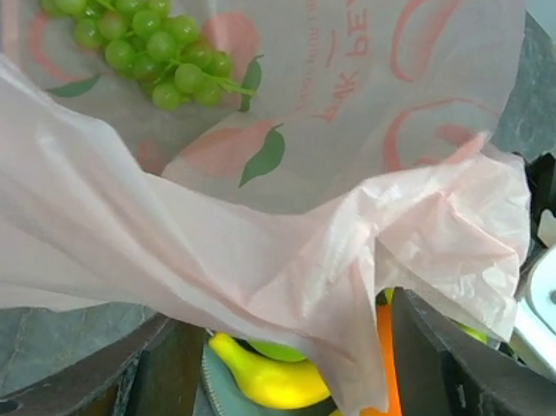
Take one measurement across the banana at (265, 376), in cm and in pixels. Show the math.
Actual span ≈ 3.0 cm
Opposite edges: (258, 403), (271, 360)
Apparent span = √((271 - 258)² + (403 - 360)²) = 45 px
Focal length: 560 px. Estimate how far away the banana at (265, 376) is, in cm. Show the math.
Distance = focal length · actual span / apparent span = 560 · 3.0 / 45 = 37.3 cm
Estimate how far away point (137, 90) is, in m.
0.383
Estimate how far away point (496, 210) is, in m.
0.181
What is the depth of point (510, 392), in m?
0.079
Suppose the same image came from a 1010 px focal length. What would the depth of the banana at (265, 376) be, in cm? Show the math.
Distance = focal length · actual span / apparent span = 1010 · 3.0 / 45 = 67.3 cm
